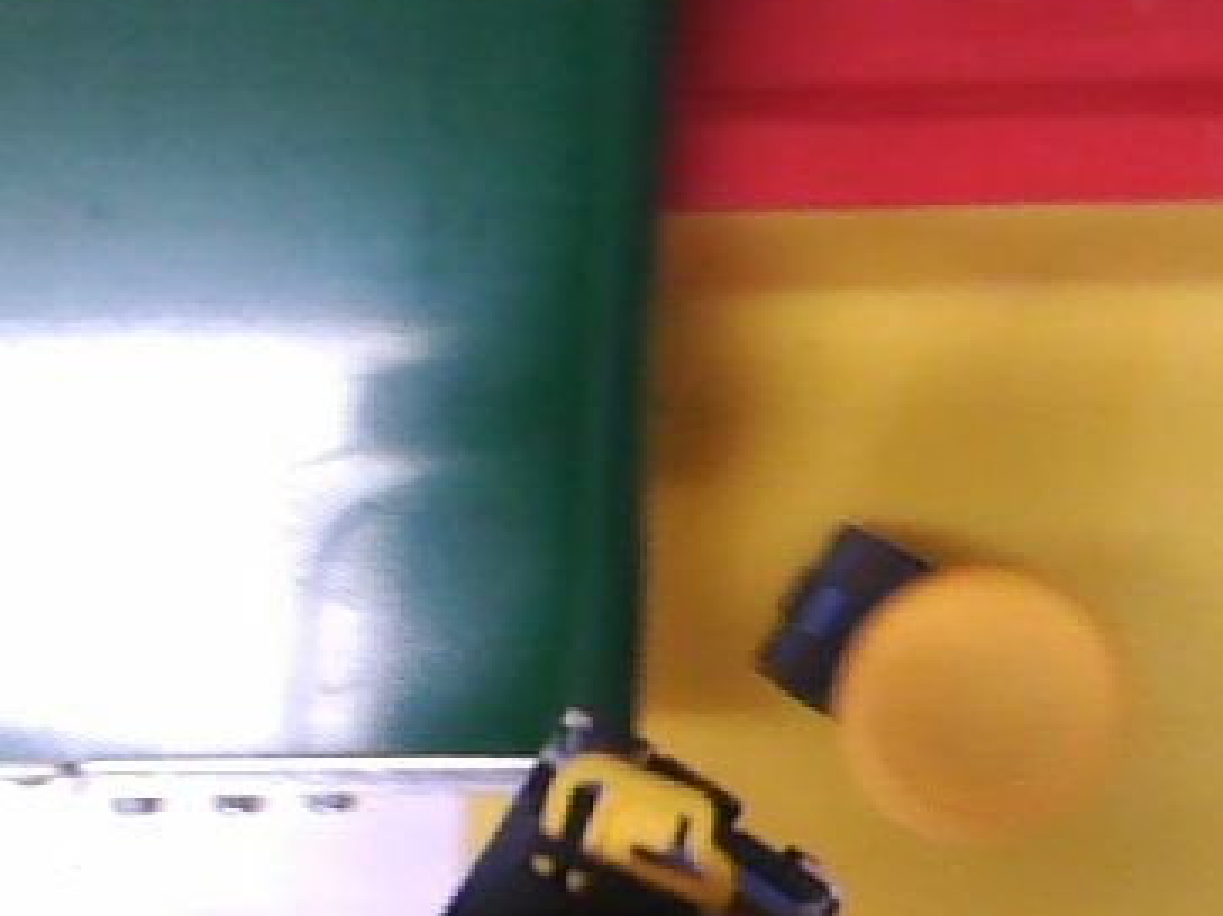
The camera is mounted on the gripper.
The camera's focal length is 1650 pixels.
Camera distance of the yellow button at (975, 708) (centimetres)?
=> 22.1 centimetres
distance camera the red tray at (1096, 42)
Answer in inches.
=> 11.2 inches
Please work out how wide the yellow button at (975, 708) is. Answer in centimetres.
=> 3.8 centimetres
